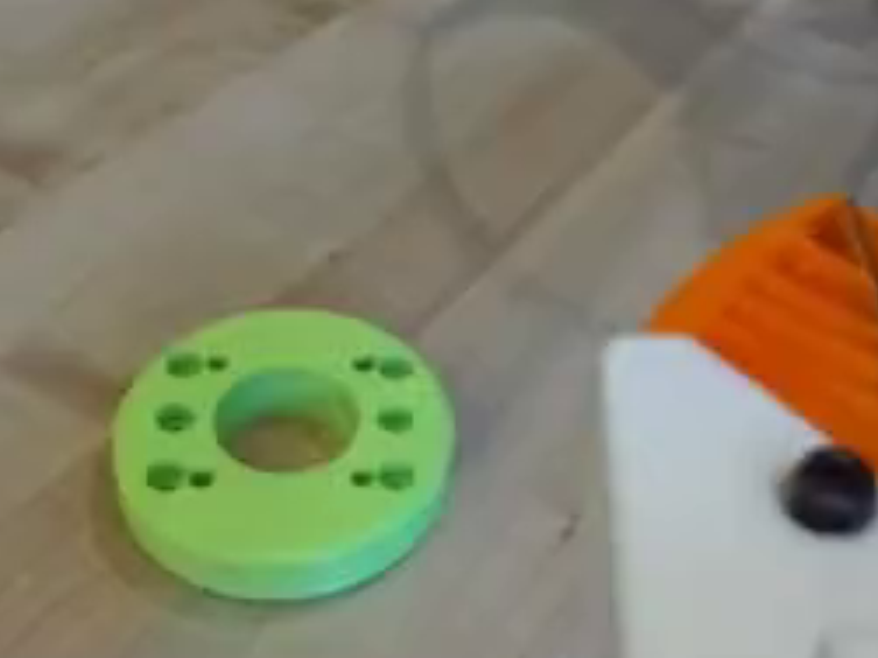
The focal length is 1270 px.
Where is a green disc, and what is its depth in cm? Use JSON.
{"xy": [292, 390], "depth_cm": 35.9}
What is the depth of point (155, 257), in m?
0.41
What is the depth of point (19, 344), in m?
0.38
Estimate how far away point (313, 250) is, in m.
0.42
